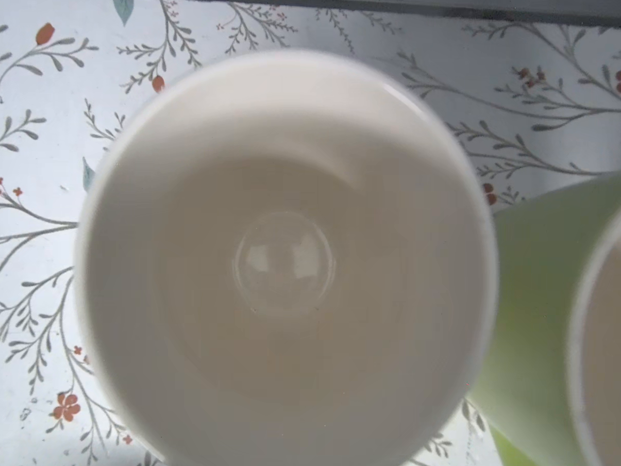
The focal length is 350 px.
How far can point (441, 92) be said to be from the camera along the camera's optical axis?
0.565 feet

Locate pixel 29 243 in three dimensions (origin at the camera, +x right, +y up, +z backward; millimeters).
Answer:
(-135, -5, -156)

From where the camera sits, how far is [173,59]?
0.165 metres

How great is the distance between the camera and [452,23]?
6.90 inches

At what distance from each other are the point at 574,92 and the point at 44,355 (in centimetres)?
27.7

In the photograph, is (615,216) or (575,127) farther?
(575,127)

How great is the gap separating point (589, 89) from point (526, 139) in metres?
0.037

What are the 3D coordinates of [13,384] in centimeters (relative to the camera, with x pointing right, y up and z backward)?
(-14.1, -6.7, -15.2)

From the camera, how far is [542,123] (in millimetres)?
174

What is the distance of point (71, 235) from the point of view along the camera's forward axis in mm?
158

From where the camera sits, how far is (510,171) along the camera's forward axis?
0.172 m

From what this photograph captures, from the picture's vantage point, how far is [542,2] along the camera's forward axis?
7.56 inches

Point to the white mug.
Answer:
(285, 275)

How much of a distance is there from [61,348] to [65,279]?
0.031 metres

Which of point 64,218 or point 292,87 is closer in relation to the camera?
point 292,87

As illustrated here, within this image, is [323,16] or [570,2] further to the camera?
[570,2]

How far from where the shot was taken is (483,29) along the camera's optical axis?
17.6 centimetres

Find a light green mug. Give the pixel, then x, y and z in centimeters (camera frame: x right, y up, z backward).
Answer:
(543, 292), at (4.9, -1.2, -7.8)
